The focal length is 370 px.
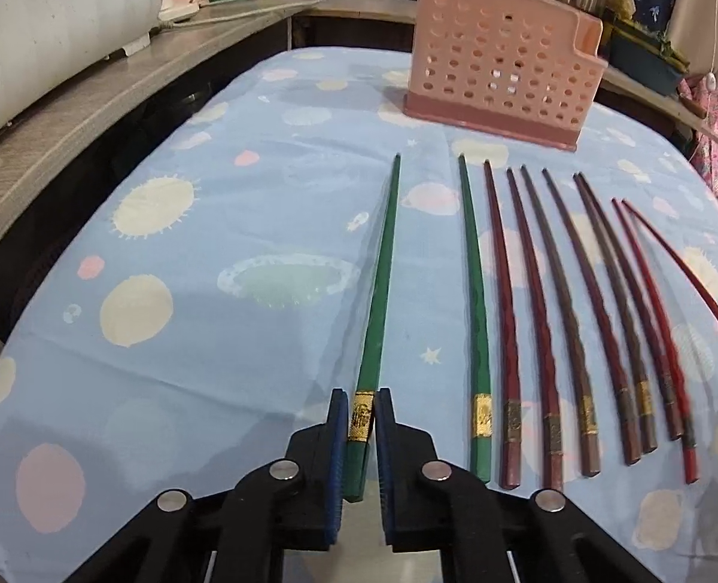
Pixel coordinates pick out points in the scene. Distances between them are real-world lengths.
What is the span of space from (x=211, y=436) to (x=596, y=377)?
189 millimetres

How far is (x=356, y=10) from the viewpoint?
0.575 m

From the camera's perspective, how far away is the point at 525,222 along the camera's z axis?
227 millimetres

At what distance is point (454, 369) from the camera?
0.533ft

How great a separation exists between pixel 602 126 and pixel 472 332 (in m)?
0.419

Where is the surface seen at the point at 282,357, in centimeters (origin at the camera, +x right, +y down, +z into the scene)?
(-3.5, 3.0, 16.3)

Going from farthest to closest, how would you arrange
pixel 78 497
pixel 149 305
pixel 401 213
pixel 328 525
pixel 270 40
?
pixel 270 40 → pixel 401 213 → pixel 149 305 → pixel 78 497 → pixel 328 525

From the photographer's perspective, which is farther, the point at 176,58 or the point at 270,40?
the point at 270,40

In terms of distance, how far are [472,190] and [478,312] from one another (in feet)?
0.357

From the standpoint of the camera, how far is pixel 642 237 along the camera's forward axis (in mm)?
235

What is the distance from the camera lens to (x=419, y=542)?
0.204 feet

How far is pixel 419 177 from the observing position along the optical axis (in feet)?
0.829

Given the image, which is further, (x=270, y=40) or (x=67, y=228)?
(x=270, y=40)

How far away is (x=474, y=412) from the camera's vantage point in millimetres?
147

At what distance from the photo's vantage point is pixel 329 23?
0.650 meters

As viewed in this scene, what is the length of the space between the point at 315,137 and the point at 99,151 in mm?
510

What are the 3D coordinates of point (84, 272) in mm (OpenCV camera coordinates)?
(-175, -14, 186)

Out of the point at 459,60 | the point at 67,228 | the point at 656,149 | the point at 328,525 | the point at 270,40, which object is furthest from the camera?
the point at 270,40

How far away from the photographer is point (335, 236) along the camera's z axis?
0.211 metres

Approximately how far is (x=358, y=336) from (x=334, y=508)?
0.107 metres

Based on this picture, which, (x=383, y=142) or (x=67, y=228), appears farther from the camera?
(x=67, y=228)

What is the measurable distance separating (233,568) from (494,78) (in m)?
0.356

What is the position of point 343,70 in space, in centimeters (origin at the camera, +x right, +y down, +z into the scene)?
(-2.0, -27.1, 39.4)
